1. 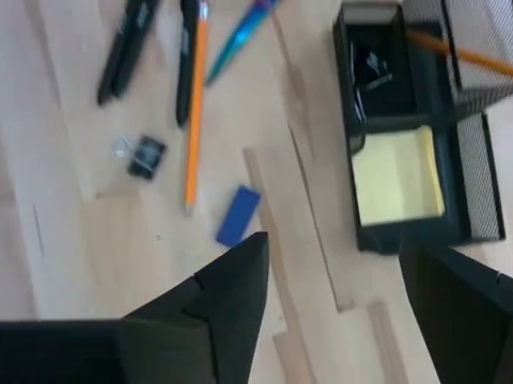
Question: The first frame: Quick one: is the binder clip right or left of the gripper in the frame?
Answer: Left

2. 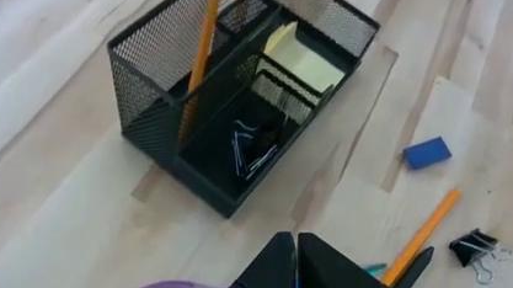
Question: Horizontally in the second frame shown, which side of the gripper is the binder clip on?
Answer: Right

